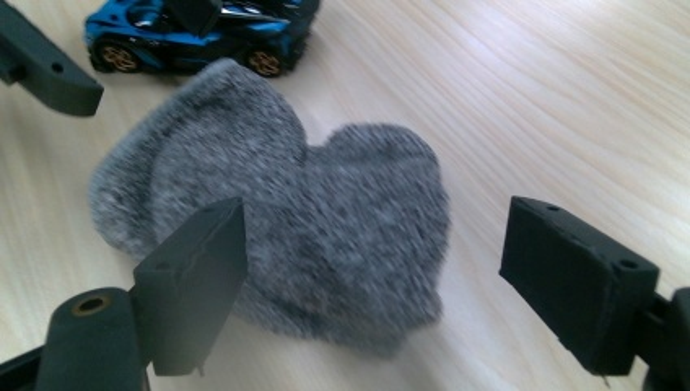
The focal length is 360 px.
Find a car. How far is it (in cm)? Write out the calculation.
Pixel: (137, 38)
Edges: (85, 39), (306, 39)
Size in pixels = 306 - 85 = 221 px
Real size: about 13.0 cm
Distance from the camera = focal length * real size / size in pixels = 360 * 13.0 / 221 = 21.2 cm
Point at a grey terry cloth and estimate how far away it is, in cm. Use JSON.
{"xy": [345, 202], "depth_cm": 12.8}
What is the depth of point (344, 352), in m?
0.141
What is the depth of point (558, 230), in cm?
7.0
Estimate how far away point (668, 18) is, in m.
0.242
